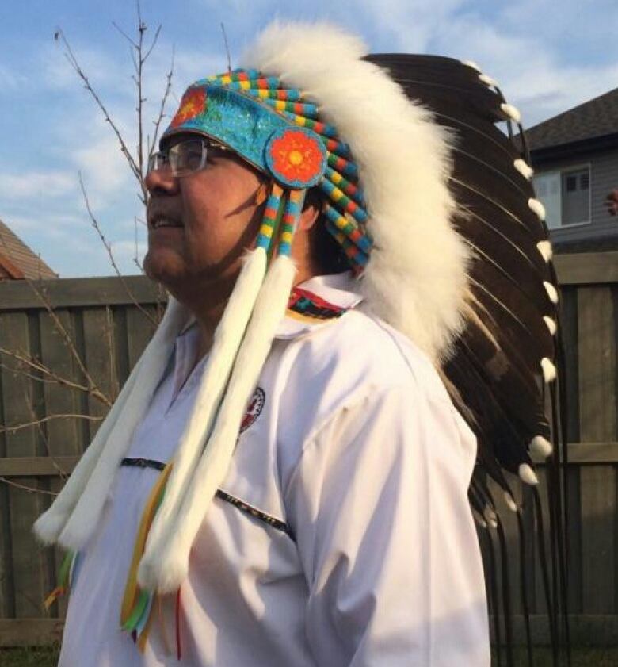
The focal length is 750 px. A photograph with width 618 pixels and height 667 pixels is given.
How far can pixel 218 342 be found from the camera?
1438mm

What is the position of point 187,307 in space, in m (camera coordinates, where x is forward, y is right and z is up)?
(1.73, -0.28, 0.06)

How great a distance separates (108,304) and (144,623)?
10.1 feet

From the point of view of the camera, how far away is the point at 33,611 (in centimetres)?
430

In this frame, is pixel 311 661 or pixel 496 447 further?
pixel 496 447

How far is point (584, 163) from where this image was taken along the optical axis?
664 inches

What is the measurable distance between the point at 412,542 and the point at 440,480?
114 mm

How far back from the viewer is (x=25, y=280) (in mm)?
4223

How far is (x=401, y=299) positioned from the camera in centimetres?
155

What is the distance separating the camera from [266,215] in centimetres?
155

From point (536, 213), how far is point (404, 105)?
0.46 metres

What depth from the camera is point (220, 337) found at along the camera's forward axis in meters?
1.44

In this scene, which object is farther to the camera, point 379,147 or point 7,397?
point 7,397

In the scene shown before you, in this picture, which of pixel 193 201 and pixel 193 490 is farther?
pixel 193 201

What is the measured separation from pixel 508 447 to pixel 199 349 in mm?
776

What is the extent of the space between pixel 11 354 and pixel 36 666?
180 cm

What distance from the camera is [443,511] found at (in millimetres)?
1230

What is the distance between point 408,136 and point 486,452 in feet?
2.46

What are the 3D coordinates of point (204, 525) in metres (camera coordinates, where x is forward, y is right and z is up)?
(1.31, -0.18, -0.33)

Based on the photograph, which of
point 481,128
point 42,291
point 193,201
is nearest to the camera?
point 193,201

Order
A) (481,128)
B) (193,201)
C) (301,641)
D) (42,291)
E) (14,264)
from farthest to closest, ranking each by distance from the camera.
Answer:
1. (14,264)
2. (42,291)
3. (481,128)
4. (193,201)
5. (301,641)

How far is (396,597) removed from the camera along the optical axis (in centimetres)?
117

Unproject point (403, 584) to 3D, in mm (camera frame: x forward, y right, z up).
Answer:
(1171, 148, -391)
